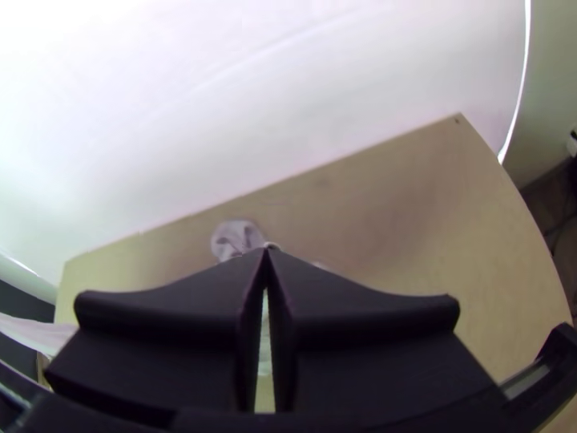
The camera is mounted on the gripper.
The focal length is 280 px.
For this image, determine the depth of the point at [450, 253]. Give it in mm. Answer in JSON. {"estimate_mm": 339}
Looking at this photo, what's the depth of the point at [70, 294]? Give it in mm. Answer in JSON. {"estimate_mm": 631}
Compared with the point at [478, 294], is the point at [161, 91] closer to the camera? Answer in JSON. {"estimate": false}
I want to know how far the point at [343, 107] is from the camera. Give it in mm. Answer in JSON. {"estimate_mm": 440}
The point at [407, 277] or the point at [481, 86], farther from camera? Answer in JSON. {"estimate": "point at [481, 86]"}
